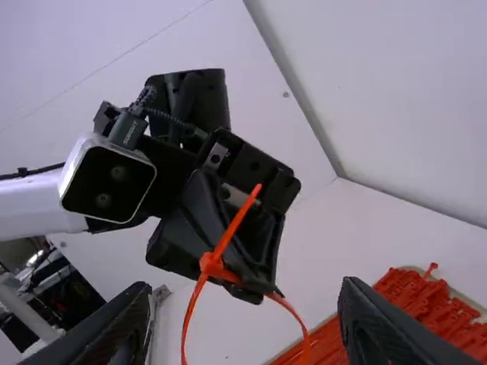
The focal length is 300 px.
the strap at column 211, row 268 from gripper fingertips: 3.3 centimeters
